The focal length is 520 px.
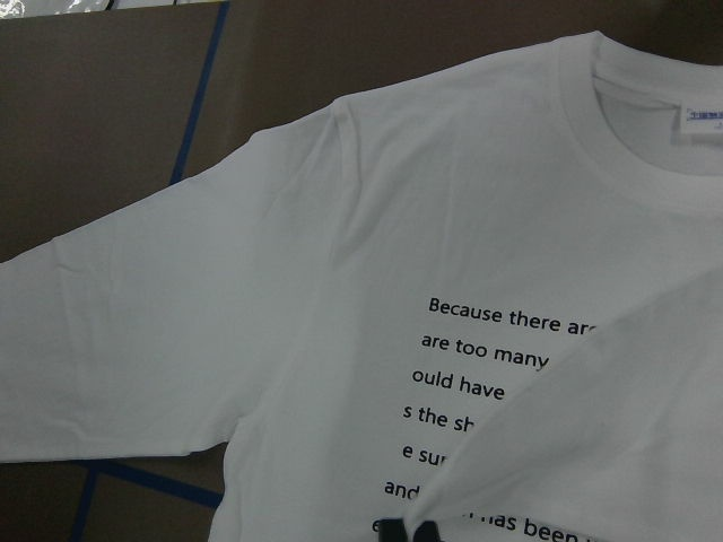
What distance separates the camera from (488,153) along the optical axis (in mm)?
349

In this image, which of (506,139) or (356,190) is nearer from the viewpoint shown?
(506,139)

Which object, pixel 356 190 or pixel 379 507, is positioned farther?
pixel 356 190

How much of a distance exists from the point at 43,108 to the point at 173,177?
0.602 feet

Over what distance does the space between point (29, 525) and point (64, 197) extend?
0.26 meters

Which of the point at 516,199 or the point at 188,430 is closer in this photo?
the point at 516,199

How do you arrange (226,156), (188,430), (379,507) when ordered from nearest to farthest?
(379,507)
(188,430)
(226,156)

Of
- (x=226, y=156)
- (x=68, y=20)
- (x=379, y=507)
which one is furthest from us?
(x=68, y=20)

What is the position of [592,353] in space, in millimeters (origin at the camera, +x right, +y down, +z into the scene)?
(128, 47, 292)

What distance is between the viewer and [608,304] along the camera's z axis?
303 millimetres

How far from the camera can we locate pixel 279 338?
1.186 ft

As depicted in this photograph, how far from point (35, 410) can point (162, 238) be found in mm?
166

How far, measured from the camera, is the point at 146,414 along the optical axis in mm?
377

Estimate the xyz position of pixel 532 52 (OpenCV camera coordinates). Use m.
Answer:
(0.116, -0.149, 0.358)

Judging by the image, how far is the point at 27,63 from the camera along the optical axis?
52.4 cm

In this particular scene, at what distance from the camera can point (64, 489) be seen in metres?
0.38

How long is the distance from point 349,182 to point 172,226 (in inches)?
5.89

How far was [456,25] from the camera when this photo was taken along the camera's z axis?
0.38 metres

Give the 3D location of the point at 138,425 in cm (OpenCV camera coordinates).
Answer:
(-16.2, 11.3, 37.7)

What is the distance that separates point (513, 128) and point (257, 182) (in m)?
0.19

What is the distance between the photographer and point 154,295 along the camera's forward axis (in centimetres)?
40.3

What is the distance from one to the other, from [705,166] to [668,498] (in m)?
0.19

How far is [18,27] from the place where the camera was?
546 millimetres
